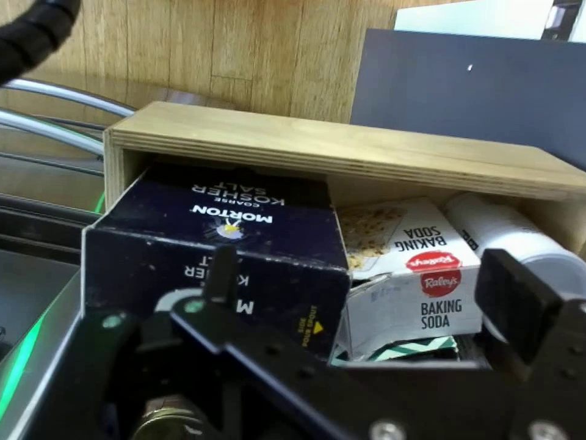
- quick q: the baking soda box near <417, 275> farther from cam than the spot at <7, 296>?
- No.
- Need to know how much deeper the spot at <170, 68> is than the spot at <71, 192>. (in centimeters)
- 82.8 centimetres.
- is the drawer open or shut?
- it's open
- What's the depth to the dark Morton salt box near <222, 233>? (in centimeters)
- 23.5 centimetres.
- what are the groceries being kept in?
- a wooden drawer
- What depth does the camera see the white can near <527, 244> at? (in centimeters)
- 29.0 centimetres.
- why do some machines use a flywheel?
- it stores spinning energy and helps keep the machine's speed steady.
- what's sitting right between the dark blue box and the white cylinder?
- a box of baking soda
